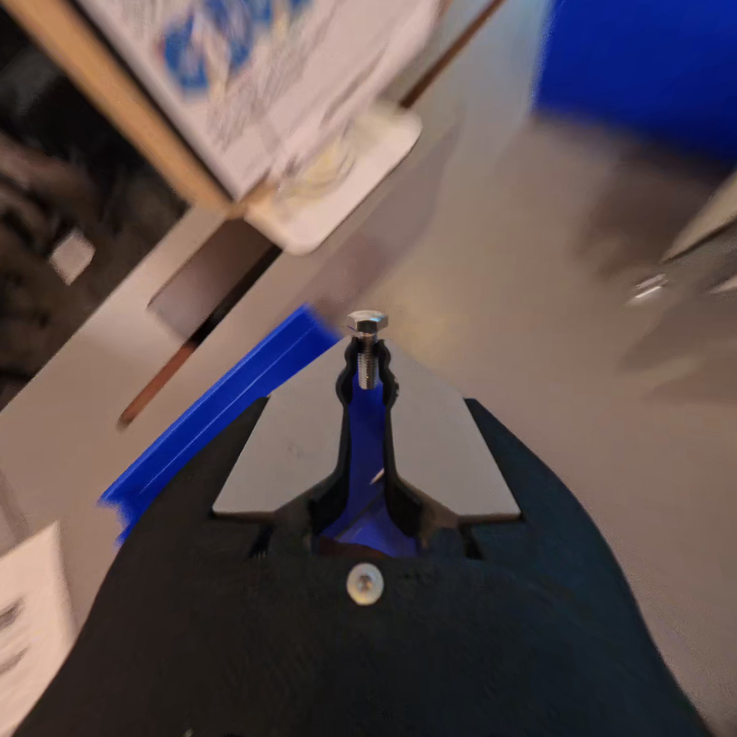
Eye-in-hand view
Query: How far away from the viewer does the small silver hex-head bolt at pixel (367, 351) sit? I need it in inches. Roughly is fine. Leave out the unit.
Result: 6
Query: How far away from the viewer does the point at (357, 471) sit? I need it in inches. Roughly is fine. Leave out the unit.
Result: 12
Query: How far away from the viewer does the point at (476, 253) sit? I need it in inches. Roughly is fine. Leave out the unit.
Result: 13
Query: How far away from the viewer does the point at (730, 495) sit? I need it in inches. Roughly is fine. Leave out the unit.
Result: 9
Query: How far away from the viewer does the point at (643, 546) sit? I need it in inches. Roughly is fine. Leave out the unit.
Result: 10
